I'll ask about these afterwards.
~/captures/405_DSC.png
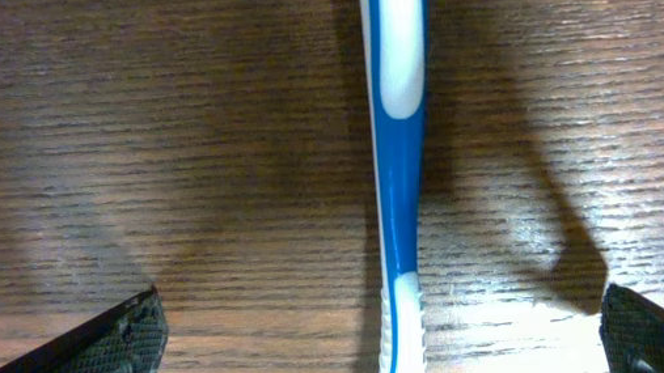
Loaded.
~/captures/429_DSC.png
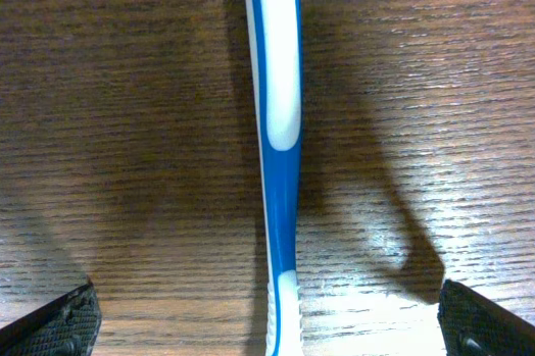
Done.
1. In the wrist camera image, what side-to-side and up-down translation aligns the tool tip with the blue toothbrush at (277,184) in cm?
right 0.5 and up 3.9
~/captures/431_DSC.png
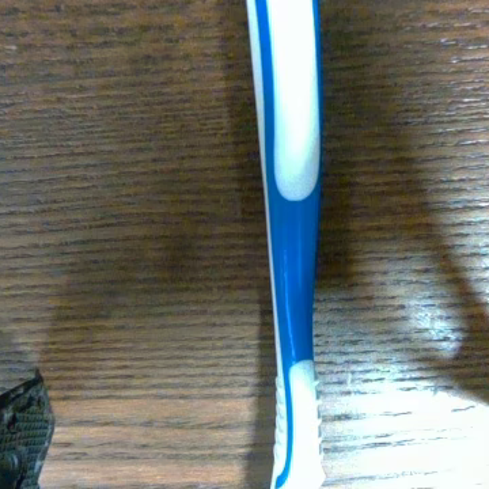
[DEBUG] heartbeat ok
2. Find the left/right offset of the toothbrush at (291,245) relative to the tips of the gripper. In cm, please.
right 0.5
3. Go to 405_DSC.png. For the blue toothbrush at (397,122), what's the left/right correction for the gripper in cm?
right 0.5
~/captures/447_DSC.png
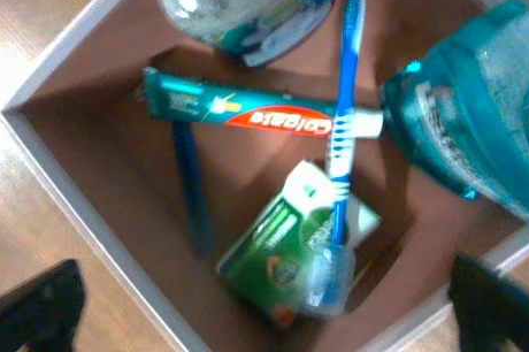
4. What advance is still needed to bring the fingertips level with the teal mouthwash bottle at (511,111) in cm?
2.1
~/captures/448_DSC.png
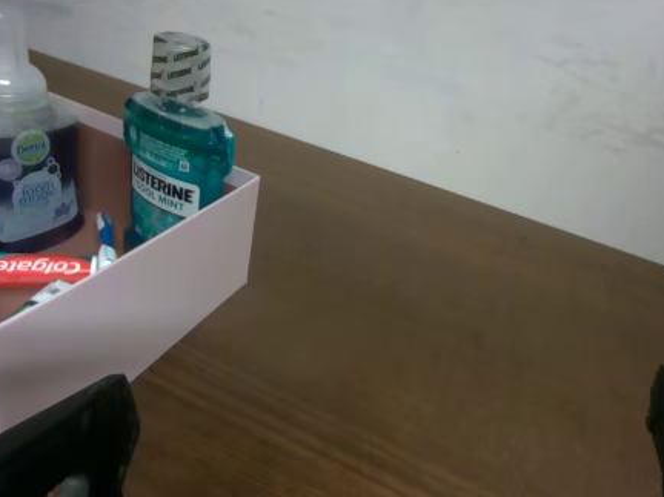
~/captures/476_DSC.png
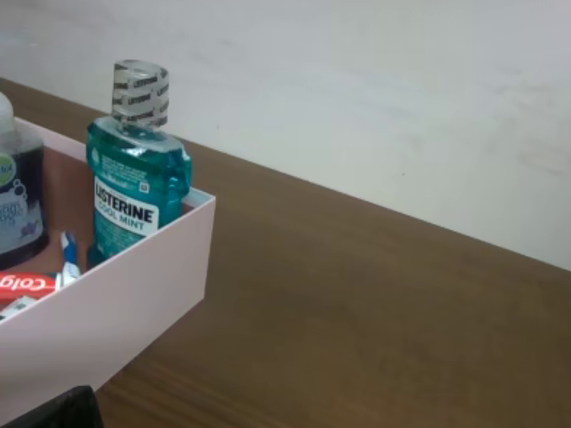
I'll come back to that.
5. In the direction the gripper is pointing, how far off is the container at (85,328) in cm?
13.7
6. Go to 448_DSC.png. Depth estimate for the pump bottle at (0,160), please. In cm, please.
31.3
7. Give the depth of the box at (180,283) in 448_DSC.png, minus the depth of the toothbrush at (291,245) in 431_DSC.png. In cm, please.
22.1
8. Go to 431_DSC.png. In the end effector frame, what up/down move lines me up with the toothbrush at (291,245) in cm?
up 3.9
